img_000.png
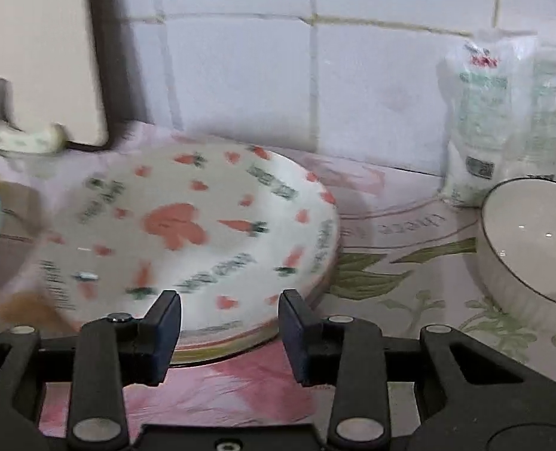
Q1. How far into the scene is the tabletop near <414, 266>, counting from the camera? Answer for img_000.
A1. 31.0 cm

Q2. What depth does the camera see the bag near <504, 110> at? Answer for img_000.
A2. 30.0 cm

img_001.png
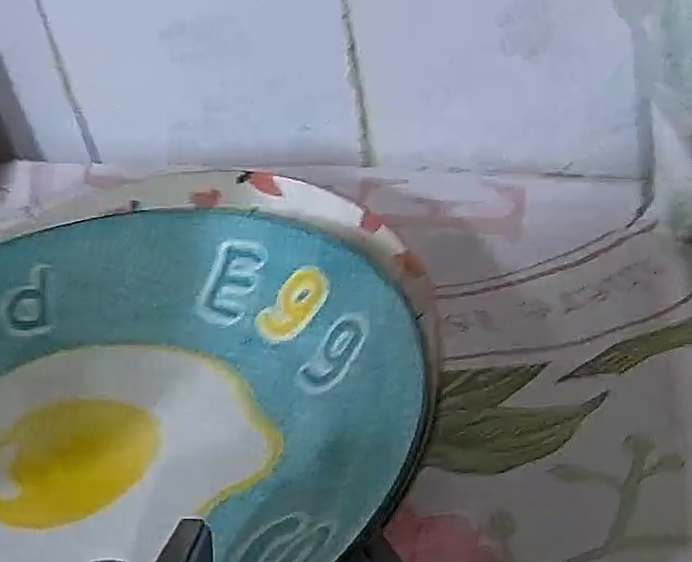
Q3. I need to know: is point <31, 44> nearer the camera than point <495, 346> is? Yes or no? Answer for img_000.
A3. no

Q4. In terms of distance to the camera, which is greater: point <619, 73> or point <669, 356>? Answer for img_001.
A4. point <619, 73>

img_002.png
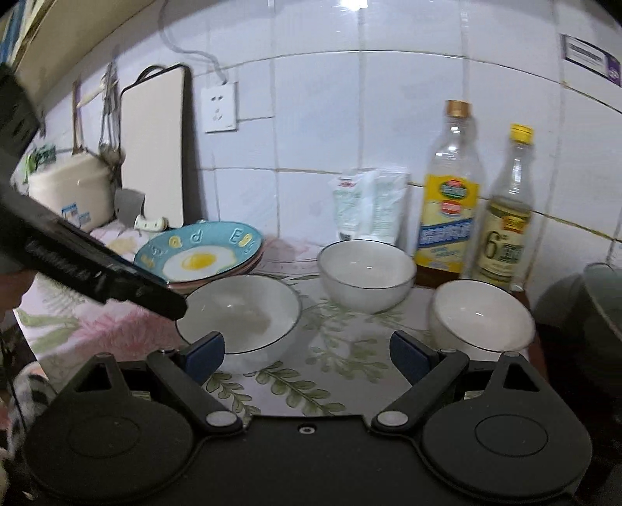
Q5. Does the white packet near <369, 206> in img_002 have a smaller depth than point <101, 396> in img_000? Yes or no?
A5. no

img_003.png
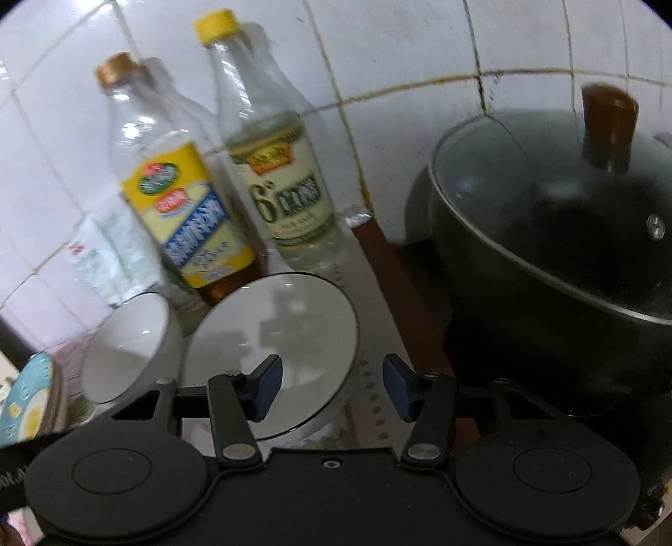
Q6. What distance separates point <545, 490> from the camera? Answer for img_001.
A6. 22.7 cm

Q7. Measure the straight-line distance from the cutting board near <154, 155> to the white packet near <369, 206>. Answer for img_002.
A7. 48.8 cm

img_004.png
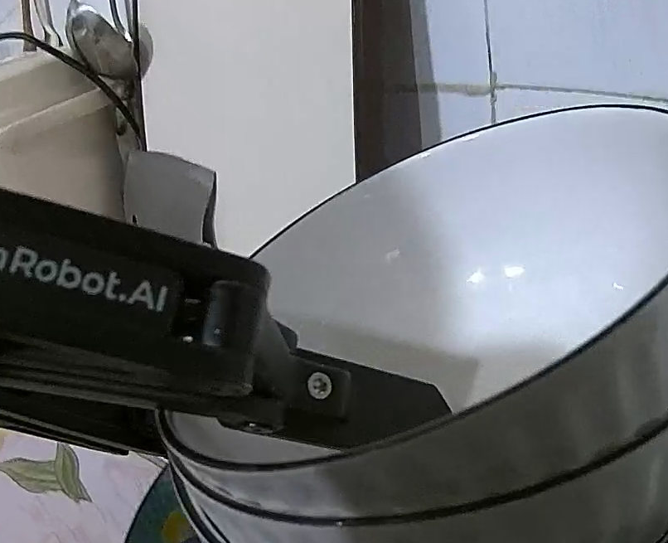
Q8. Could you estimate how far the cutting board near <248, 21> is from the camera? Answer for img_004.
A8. 36.7 cm

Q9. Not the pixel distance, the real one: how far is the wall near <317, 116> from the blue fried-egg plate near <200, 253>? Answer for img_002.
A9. 29.0 cm

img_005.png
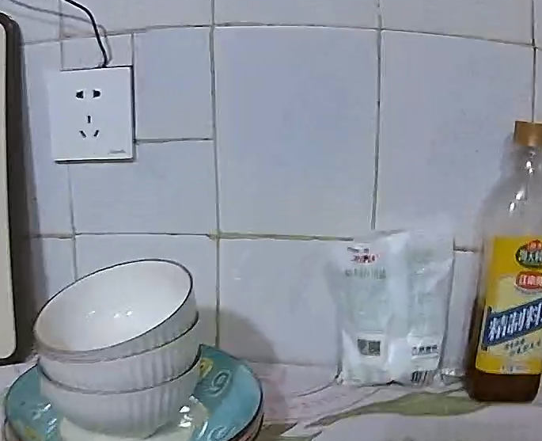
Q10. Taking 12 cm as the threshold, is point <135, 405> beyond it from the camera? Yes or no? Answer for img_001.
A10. yes

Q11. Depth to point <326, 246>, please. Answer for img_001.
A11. 21.5 cm

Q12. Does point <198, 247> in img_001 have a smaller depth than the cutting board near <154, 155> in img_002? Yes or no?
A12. yes

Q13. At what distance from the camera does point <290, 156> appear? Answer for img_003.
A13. 22.4 cm

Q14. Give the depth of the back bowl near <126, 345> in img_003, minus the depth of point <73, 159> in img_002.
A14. -28.4 cm

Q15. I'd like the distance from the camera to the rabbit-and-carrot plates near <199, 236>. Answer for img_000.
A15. 31.7 cm

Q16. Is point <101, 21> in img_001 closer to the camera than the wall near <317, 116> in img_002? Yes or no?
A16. yes

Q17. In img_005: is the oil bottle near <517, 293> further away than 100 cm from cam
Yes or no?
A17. no

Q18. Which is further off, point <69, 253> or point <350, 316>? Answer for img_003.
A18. point <69, 253>

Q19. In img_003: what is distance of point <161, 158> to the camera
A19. 20.2 cm

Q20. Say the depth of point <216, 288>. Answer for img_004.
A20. 8.9 cm

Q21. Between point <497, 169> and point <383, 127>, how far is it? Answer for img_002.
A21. 18.0 cm

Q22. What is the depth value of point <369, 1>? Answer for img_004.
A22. 30.3 cm

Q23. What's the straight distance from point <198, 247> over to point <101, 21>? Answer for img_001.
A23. 18.7 cm

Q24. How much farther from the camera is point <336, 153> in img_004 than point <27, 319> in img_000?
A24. 5.9 cm

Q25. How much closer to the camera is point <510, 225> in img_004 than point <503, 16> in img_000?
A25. 13.8 cm

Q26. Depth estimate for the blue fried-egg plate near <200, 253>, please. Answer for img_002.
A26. 44.9 cm

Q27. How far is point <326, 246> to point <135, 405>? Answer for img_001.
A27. 6.6 cm

